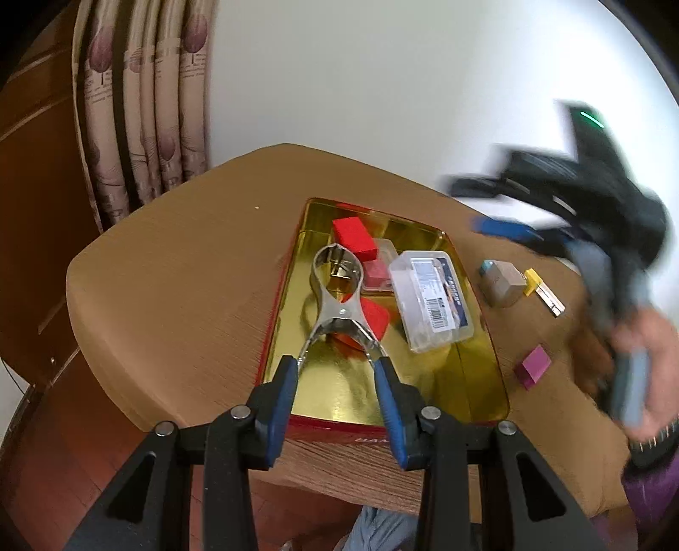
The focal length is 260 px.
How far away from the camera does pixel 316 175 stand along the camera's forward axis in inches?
19.53

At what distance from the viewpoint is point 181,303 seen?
239mm

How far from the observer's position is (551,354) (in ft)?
0.957

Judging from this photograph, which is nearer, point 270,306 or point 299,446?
point 299,446

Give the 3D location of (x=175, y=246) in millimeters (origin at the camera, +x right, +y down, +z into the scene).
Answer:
(-210, -60, 283)

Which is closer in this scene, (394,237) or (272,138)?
(394,237)

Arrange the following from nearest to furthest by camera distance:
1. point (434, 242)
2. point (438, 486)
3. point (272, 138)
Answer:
point (438, 486)
point (434, 242)
point (272, 138)

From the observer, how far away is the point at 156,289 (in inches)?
9.40

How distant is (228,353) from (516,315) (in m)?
0.390

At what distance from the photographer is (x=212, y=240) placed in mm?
307

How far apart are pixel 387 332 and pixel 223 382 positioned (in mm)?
168

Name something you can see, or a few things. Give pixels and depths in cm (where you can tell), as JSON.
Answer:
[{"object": "tan wooden table", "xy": [169, 275], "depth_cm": 25.5}, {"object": "patterned pleated curtain", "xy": [140, 106]}, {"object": "reddish-brown wooden door", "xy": [38, 178]}, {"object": "plain white wall", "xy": [360, 76], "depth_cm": 44.4}]

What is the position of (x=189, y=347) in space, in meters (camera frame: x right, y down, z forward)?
(-0.142, 0.052, 0.214)

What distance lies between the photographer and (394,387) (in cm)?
9.2

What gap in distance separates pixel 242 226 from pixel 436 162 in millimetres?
459

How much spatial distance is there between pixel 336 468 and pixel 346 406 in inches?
2.18

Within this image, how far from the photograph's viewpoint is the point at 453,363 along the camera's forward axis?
9.80 inches

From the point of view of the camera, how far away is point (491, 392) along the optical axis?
199 mm
